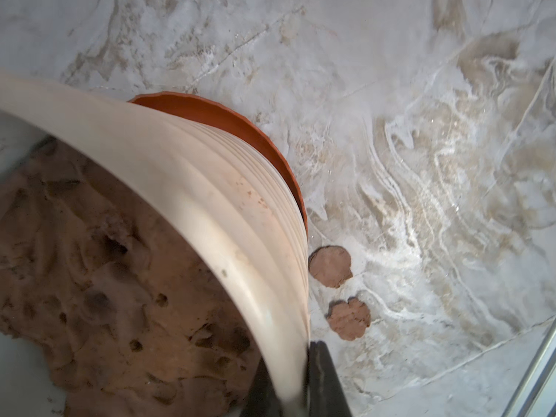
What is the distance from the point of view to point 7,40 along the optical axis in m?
0.24

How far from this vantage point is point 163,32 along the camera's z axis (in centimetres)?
21.7

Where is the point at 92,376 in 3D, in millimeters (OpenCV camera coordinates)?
(-94, 80, 132)

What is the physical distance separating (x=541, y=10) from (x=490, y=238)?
16.6 cm

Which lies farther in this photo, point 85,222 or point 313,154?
point 313,154

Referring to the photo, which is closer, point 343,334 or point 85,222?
point 85,222

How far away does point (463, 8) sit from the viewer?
17.9 cm

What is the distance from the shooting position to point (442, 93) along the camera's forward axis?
0.632ft

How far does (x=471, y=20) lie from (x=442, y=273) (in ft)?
0.64

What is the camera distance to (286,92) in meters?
0.21

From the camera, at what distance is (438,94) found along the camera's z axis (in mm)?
193

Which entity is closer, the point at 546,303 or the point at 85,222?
the point at 85,222

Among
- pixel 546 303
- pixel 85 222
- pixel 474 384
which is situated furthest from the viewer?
pixel 474 384

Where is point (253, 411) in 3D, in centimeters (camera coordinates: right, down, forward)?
(-0.6, 4.8, 6.2)

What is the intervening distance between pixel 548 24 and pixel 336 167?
0.18 meters

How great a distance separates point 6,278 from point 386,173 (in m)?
0.24

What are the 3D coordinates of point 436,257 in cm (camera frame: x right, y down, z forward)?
(14.9, 4.3, 22.1)

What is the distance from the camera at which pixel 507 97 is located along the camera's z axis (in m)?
0.19

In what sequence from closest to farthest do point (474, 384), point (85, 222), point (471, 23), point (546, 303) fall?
1. point (85, 222)
2. point (471, 23)
3. point (546, 303)
4. point (474, 384)

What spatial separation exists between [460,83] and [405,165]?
0.230ft

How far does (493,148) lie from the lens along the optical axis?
19.5 centimetres

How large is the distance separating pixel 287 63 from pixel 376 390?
0.32m

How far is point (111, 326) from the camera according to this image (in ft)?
0.42
